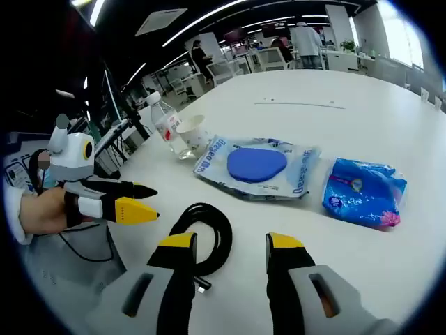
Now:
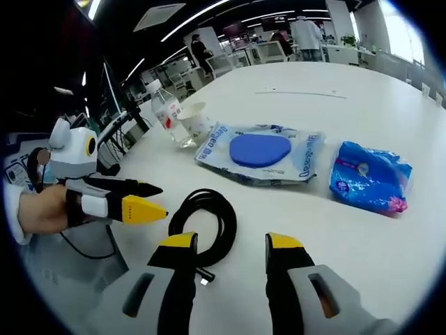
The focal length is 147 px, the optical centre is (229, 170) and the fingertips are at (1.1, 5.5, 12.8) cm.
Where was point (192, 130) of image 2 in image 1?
[191, 143]
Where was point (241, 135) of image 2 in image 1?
[239, 149]
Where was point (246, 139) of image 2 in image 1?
[243, 153]
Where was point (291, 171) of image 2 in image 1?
[285, 187]
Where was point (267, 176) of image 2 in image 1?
[262, 192]
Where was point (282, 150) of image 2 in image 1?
[278, 165]
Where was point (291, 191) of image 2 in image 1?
[285, 206]
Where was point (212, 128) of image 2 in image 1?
[210, 141]
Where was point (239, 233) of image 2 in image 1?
[235, 245]
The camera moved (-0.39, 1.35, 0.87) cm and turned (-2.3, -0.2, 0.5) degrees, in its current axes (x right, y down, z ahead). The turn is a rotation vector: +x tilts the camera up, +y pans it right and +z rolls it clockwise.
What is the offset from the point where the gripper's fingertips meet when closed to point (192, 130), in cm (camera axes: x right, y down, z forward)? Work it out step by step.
In image 1: (191, 143)
Lens distortion: small
With the camera's turn undone = (191, 143) rotated by (2.3, 0.2, -0.5) degrees = (191, 137)
Parallax in y = 137 - 130 = 7 px, too small to triangulate
Depth: about 28.0 cm
Right of the camera: about -7.3 cm
Down from the camera: about -7.9 cm
From the fingertips = (right, down, depth) - fingertips = (-7.3, -7.9, 28.0) - (1.1, 5.5, 12.8) = (-8.4, -13.4, 15.2) cm
Between the fingers? no
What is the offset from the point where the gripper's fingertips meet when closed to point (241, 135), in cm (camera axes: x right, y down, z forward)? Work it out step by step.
In image 1: (239, 149)
Lens distortion: small
With the camera's turn undone = (239, 149) rotated by (2.3, 0.2, -0.5) degrees = (239, 143)
Parallax in y = 143 - 135 = 8 px, too small to triangulate
Depth: about 27.5 cm
Right of the camera = (x - centre x) * depth / focal length = (241 - 229) * 27.5 / 147 = 2.2 cm
Down from the camera = (y - centre y) * depth / focal length = (135 - 170) * 27.5 / 147 = -6.5 cm
From the fingertips = (right, down, depth) - fingertips = (2.2, -6.5, 27.5) - (1.1, 5.5, 12.8) = (1.1, -12.0, 14.7) cm
Between the fingers? no
